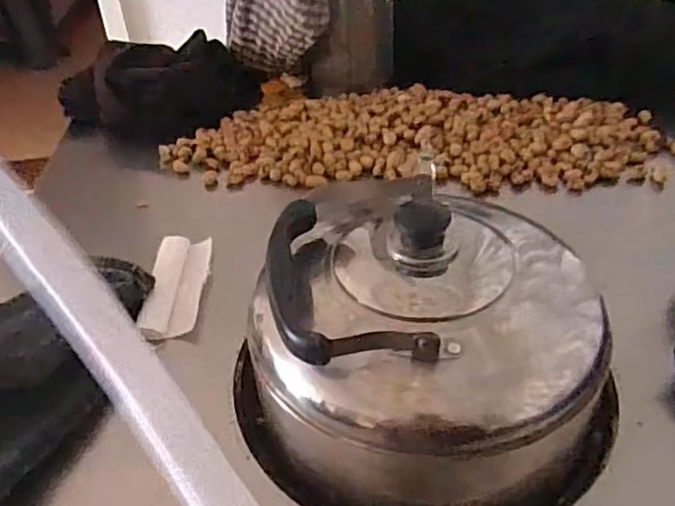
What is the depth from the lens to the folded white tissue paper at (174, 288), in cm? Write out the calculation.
Edges: (187, 238), (158, 342)
Actual span across the view ≈ 10.5 cm
Apparent span = sqrt((187 - 158)^2 + (342 - 238)^2) = 108 px
Focal length ≈ 640 px
Depth = focal length * actual span / apparent span = 640 * 10.5 / 108 = 62.2 cm
